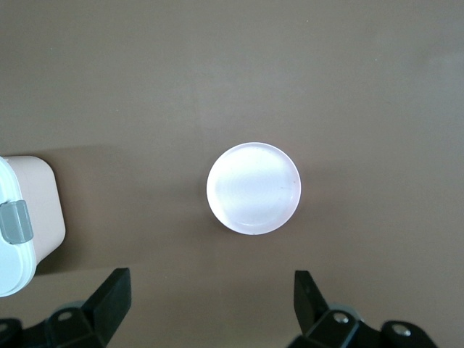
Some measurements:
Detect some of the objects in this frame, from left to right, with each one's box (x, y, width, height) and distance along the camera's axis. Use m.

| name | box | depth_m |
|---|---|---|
| white plastic container | [0, 156, 65, 141] | 0.451 |
| white round lid | [0, 157, 36, 140] | 0.431 |
| white round lid | [207, 142, 94, 93] | 0.568 |

